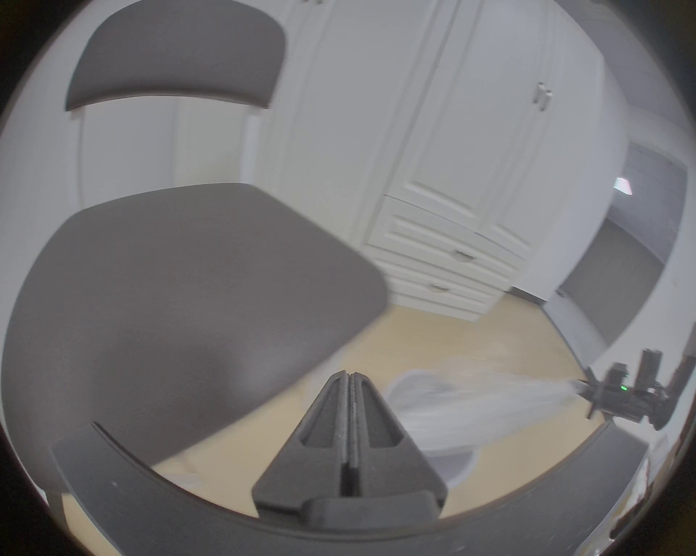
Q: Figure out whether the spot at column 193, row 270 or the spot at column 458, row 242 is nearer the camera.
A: The spot at column 193, row 270.
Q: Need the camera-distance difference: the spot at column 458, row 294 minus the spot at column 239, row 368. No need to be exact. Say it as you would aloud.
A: Seventy-three centimetres.
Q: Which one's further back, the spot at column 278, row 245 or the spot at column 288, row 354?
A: The spot at column 278, row 245.
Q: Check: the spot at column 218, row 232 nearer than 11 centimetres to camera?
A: No.
